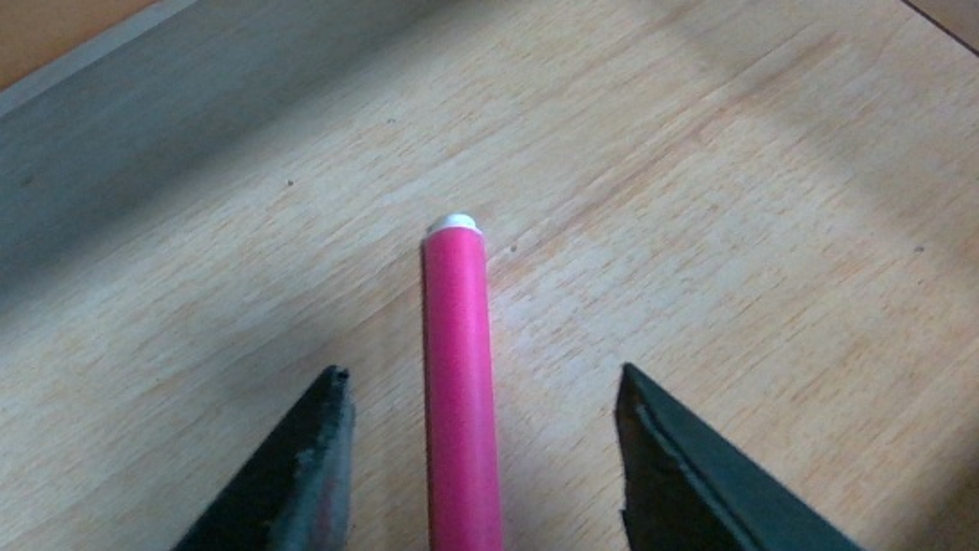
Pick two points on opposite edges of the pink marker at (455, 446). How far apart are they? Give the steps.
Physical size ≈ 1.6 cm
Edge pixels: (428, 449), (494, 444)
Apparent size = sqrt((494 - 428)^2 + (449 - 444)^2) = 66 px
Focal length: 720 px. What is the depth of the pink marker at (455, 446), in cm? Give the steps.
Distance from the camera = focal length * physical size / apparent size = 720 * 1.6 / 66 = 17.5 cm
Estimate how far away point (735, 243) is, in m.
0.20
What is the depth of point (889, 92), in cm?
22.0
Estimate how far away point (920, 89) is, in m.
0.22
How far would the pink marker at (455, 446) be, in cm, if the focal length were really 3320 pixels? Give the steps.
Distance from the camera = focal length * physical size / apparent size = 3320 * 1.6 / 66 = 80.5 cm
